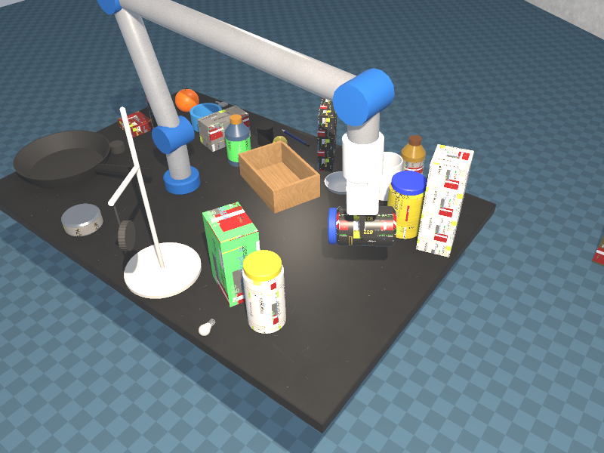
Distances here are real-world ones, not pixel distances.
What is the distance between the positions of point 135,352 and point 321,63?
143.3 centimetres

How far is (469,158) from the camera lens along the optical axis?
3.372 ft

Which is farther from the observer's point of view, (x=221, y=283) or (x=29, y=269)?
(x=29, y=269)

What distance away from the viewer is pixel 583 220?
2.460 m

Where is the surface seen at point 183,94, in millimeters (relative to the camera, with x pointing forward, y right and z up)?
(1608, -355, 395)

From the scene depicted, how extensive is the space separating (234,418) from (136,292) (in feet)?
2.728

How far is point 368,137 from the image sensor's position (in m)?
0.855

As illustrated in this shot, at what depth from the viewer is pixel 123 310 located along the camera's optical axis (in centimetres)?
208.4

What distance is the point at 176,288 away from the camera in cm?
106.6

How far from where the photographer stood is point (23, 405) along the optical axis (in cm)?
177.3

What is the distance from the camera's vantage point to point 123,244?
871 mm

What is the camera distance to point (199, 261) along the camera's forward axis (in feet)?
3.688

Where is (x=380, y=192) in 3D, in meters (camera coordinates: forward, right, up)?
(1.283, 0.189, 0.082)

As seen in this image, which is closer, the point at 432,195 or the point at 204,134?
the point at 432,195

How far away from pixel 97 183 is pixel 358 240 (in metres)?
0.749

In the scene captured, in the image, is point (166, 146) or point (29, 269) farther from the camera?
point (29, 269)

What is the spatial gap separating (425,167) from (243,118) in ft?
5.087
